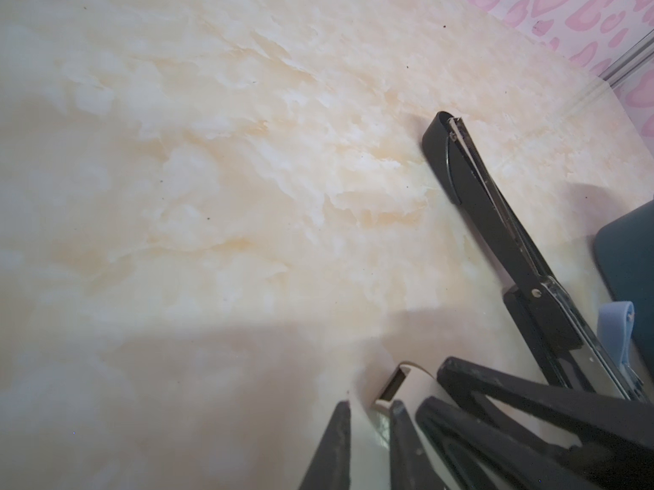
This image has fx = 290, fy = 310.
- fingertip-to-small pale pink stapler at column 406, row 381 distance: 3.9 cm
